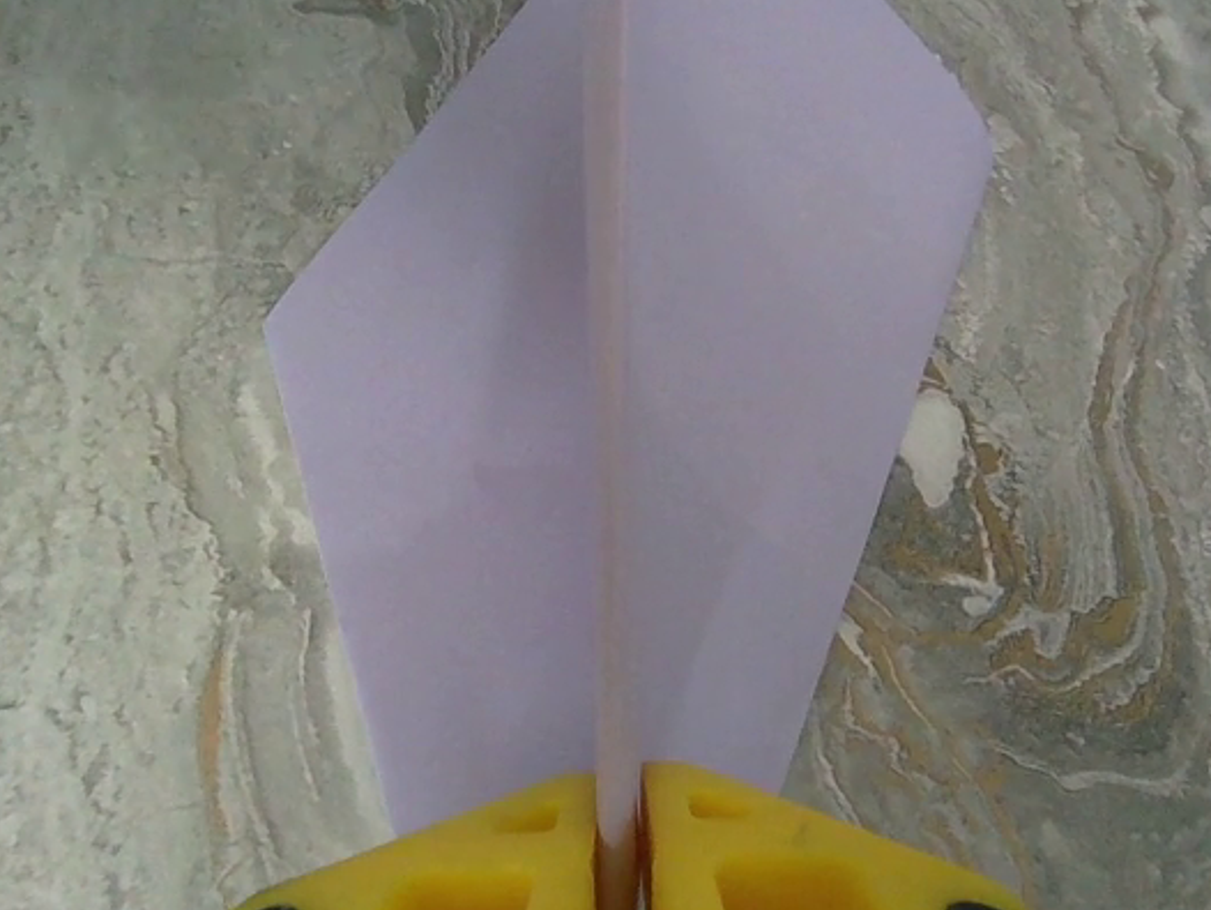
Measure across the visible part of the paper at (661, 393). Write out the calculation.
Real span: about 9.8 cm
Edges: (306, 271), (887, 471)
Apparent span = sqrt((887 - 306)^2 + (471 - 271)^2) = 614 px
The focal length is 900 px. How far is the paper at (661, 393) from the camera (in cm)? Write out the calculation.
Depth = focal length * real span / apparent span = 900 * 9.8 / 614 = 14.4 cm
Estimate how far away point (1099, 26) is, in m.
0.202
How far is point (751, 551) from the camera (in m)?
0.130
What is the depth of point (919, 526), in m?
0.141
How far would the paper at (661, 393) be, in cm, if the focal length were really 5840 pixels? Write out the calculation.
Depth = focal length * real span / apparent span = 5840 * 9.8 / 614 = 93.2 cm
